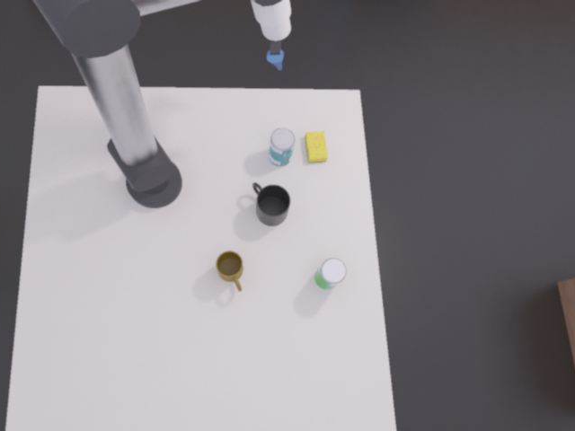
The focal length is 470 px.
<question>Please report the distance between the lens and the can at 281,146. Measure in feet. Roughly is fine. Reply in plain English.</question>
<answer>I'd estimate 4 ft.</answer>
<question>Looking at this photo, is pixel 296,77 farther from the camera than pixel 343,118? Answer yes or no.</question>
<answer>Yes.</answer>
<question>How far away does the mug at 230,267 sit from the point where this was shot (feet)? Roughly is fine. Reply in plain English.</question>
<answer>The camera is 4 ft from the mug at 230,267.</answer>
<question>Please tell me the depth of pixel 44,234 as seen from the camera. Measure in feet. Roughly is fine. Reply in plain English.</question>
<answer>About 4 ft.</answer>
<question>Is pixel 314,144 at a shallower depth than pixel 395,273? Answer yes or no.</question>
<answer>Yes.</answer>
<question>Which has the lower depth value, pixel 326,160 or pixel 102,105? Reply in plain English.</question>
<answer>It's pixel 102,105.</answer>
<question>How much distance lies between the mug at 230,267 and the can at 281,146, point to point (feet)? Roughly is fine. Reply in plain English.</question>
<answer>Looks like 1 ft.</answer>
